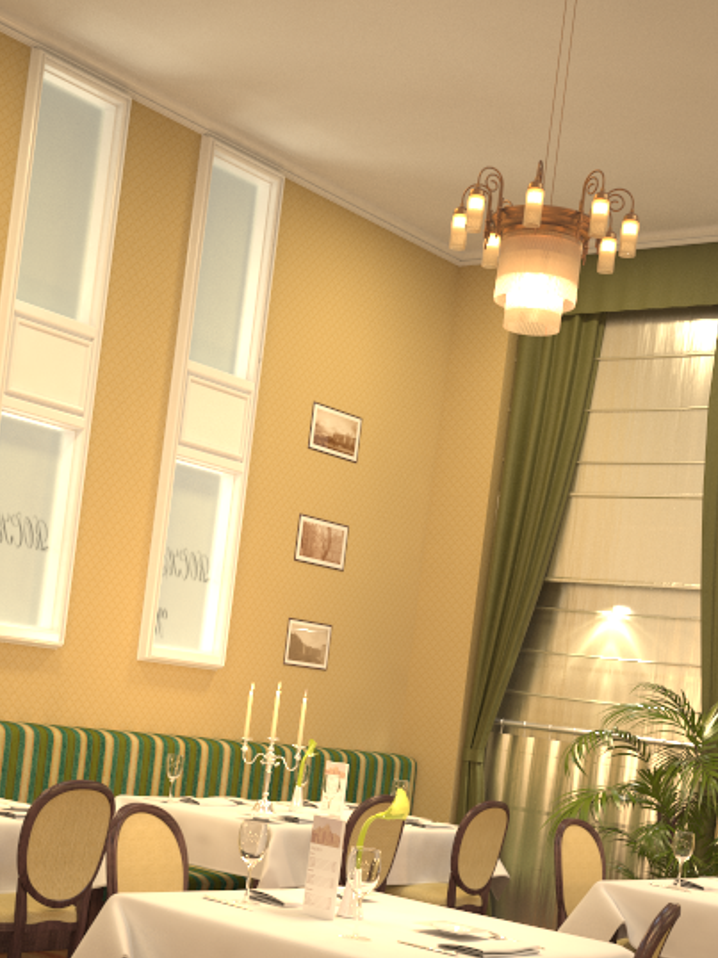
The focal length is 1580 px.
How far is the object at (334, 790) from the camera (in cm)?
803.0
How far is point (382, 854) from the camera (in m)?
4.347
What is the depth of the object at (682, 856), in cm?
646.9
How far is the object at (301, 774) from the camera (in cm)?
805.3
